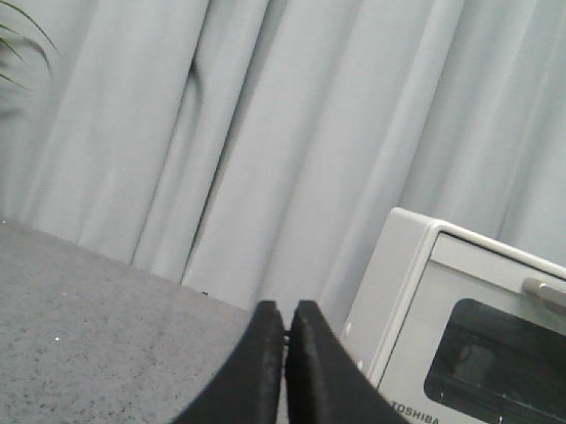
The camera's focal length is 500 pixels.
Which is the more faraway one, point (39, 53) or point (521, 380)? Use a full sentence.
In this photo, of point (39, 53) and point (521, 380), the more distant one is point (39, 53).
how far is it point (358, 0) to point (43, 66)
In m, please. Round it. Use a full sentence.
From point (358, 0) to point (43, 66) it is 0.43 m.
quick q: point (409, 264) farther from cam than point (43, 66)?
no
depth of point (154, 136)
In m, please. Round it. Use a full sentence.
The range from the camera to point (154, 136) is 0.68 m.
